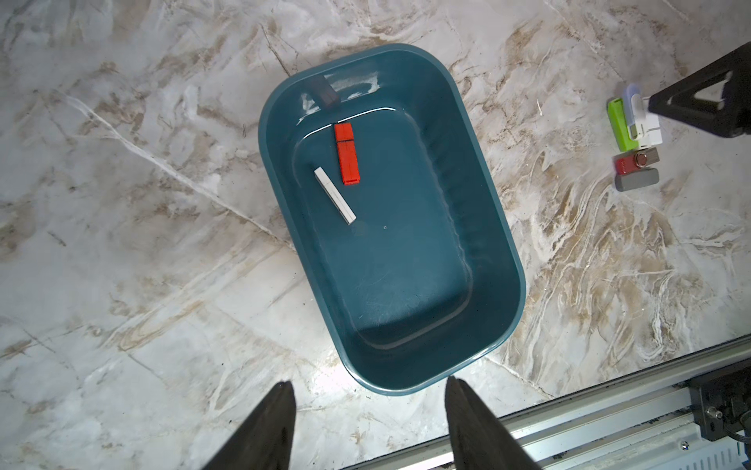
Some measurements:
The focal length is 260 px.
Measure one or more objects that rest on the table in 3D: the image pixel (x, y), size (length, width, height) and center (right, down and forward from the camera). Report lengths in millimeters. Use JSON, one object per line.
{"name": "teal plastic bin", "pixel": [381, 183], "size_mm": [242, 165, 65], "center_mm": [16, -9, 236]}

